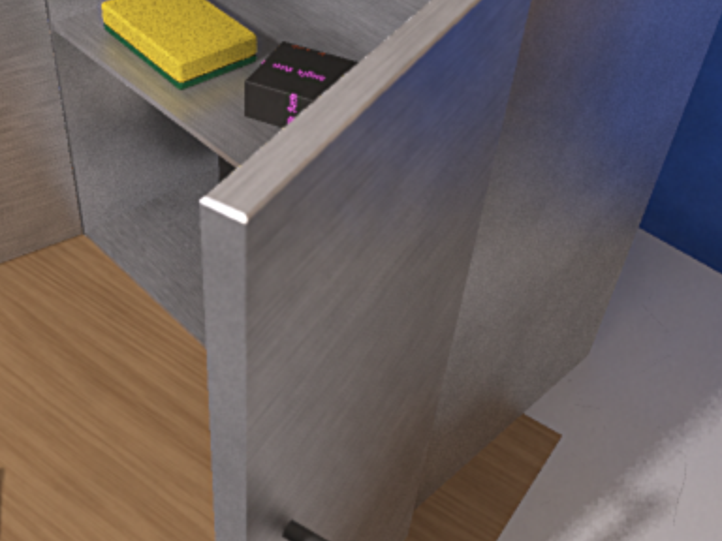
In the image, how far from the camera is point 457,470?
28.08 inches

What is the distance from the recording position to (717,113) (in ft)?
2.805

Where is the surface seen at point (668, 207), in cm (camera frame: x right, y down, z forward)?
(31.8, -6.6, 94.5)

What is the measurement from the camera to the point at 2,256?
0.823 metres

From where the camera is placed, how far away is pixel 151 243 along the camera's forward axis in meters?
0.859

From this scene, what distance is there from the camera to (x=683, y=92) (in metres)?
0.609

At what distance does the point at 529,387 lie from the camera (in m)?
0.732

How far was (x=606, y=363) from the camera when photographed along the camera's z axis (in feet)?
2.653

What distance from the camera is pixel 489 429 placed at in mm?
715

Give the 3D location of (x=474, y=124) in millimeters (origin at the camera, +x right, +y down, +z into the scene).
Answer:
(47, -60, 370)

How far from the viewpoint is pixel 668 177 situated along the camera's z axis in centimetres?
92.6
